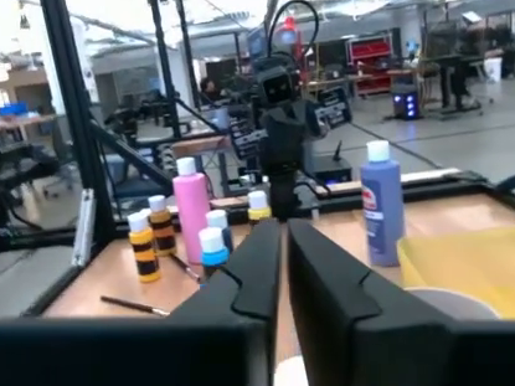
Is the white cap located at x=377, y=145 within 67cm of the gripper fingertips along a straight line?

Yes.

gripper too close to the blue bottle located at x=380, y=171. which way should it move sideways, left or right?

Left.

